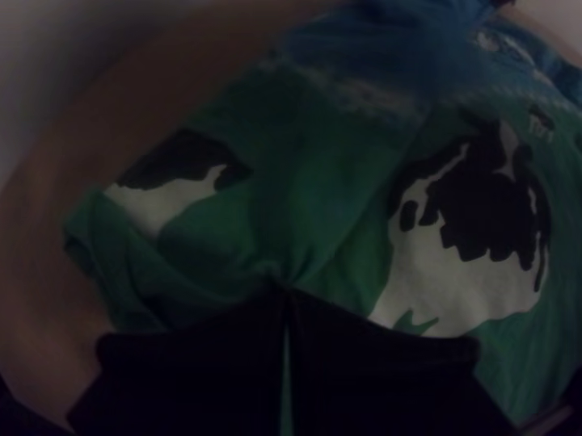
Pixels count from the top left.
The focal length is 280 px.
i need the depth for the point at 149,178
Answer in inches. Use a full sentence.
The distance between the lens and the point at 149,178 is 5.9 in.
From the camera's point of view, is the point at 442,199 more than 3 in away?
yes
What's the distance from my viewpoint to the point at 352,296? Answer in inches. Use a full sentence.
The camera sees the point at 352,296 at a depth of 5.5 in.
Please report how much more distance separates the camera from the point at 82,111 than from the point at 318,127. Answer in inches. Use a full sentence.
Taking the point at 318,127 as the reference, the point at 82,111 is farther away by 2.7 in.
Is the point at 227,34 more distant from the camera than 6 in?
yes
